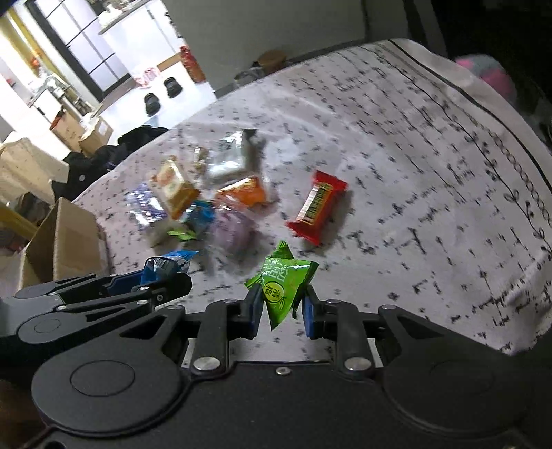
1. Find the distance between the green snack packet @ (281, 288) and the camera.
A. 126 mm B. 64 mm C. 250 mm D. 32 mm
A.
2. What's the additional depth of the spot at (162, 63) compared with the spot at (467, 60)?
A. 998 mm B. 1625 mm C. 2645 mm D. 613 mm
B.
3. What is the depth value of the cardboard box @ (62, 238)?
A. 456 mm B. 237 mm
B.
